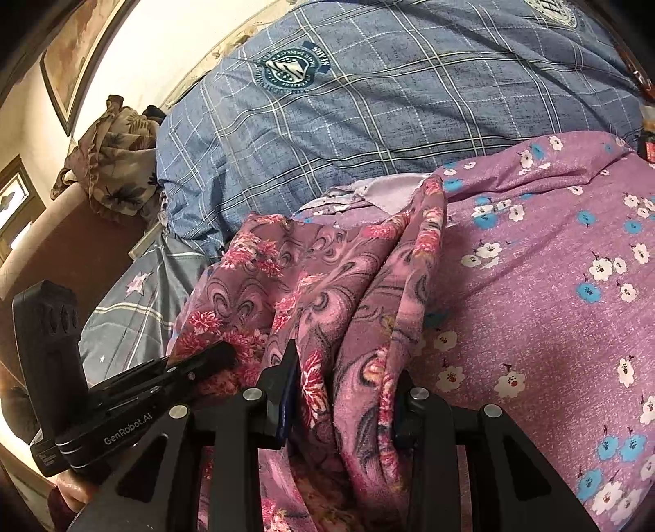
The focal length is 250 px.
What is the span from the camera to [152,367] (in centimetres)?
15.3

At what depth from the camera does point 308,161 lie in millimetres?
400

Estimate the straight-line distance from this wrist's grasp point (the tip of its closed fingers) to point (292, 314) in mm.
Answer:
49

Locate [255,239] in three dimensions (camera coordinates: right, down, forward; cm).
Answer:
(-7.4, -3.9, 23.0)

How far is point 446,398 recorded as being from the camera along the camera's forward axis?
13.6 cm

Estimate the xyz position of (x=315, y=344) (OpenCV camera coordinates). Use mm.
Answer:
(-7, 26, 101)

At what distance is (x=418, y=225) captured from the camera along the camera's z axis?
0.13 metres

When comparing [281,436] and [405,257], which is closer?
[281,436]

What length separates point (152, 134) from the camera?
558 mm

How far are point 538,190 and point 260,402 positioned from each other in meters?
0.33

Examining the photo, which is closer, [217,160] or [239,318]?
[239,318]

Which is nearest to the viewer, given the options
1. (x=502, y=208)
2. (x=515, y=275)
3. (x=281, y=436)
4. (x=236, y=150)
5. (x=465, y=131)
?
(x=281, y=436)

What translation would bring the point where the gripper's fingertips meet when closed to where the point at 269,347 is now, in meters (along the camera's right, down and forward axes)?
(-0.045, 0.009, 0.034)

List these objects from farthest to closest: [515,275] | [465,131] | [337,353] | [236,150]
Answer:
[236,150] > [465,131] > [515,275] > [337,353]

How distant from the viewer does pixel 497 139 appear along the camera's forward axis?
0.895 ft

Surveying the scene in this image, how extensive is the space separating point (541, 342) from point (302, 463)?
0.16 meters

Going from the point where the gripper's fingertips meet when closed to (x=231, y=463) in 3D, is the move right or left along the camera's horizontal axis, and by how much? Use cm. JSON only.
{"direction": "left", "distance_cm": 2.7}

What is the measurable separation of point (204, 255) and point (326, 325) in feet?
1.71

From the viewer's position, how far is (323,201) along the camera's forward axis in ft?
1.36

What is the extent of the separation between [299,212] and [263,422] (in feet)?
1.38

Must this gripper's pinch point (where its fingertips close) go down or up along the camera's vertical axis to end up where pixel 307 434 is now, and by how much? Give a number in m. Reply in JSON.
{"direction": "down", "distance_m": 0.023}

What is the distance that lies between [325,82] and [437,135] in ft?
0.66

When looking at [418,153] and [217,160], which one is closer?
[418,153]

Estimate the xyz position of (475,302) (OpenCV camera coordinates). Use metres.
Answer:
(0.108, 0.017, 0.169)

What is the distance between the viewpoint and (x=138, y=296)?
0.44 meters

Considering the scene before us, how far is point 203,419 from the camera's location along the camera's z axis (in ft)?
0.22

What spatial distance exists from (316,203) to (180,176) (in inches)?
15.43
